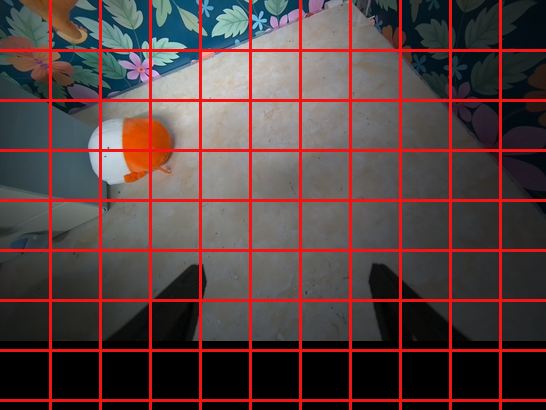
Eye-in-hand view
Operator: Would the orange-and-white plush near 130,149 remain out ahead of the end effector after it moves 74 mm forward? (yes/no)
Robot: yes
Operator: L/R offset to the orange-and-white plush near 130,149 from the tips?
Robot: left: 196 mm
